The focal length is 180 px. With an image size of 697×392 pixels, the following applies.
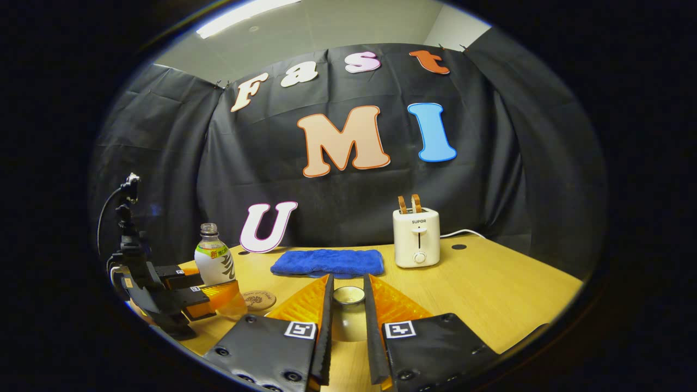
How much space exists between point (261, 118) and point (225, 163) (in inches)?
15.38

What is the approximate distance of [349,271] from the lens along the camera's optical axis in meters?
0.43

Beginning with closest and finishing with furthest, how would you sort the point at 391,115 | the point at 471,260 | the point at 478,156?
the point at 471,260 < the point at 478,156 < the point at 391,115

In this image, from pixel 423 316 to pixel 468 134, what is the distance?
81.3 cm

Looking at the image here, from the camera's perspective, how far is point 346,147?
2.386ft

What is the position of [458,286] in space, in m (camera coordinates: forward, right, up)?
(0.290, 0.246, -0.218)

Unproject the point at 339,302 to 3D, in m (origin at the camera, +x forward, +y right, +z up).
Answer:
(0.105, -0.007, -0.083)

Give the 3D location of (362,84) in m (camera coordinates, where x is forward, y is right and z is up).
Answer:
(0.715, 0.066, 0.694)

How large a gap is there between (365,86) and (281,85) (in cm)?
55.2

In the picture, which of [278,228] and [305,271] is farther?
[278,228]

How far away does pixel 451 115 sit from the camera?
60.7cm

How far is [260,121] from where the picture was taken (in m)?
0.82

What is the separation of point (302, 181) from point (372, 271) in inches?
22.08

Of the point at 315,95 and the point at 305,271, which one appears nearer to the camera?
the point at 305,271

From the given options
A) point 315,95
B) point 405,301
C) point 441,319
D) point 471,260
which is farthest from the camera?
point 315,95

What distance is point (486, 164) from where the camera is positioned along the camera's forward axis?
564 mm

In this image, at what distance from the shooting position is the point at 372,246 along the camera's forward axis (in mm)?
719

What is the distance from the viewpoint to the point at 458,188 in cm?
61.8

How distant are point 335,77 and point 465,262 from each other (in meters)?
1.14

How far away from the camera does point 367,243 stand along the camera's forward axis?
75.4cm

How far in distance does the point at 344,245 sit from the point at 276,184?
477 millimetres

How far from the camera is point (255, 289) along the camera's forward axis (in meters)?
0.36

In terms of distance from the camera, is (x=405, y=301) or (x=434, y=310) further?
(x=434, y=310)
